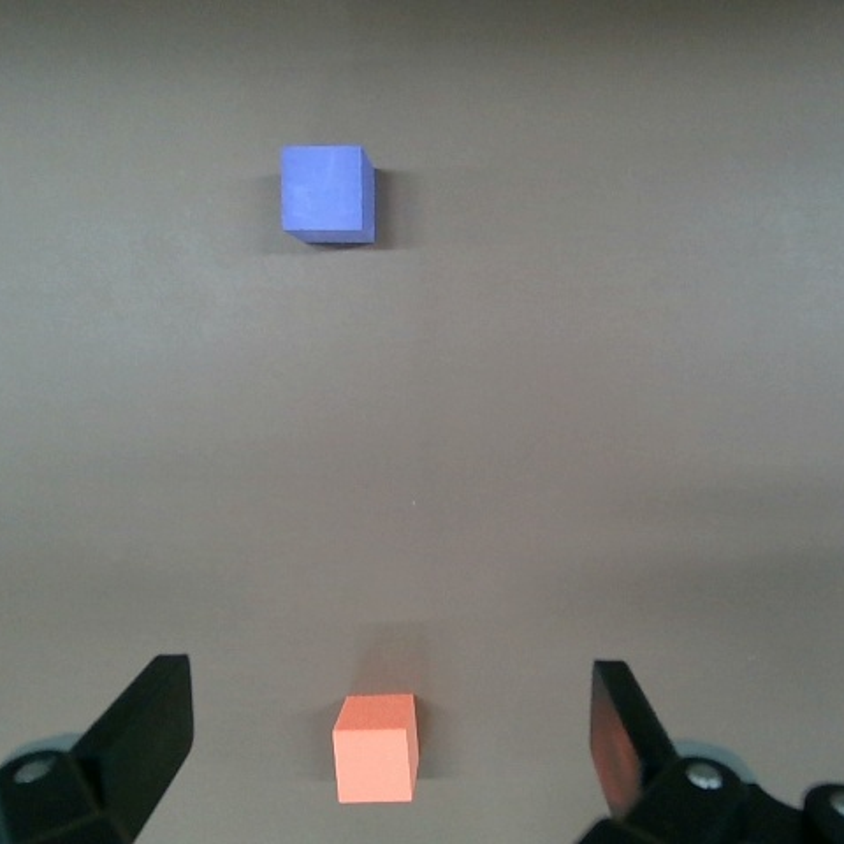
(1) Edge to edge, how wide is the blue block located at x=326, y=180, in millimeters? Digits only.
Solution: 67
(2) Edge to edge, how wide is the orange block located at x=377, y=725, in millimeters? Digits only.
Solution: 68
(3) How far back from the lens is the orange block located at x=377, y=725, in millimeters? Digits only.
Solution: 560
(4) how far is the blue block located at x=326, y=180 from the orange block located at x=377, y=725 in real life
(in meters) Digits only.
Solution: 0.433
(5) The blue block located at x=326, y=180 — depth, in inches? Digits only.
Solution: 19.6
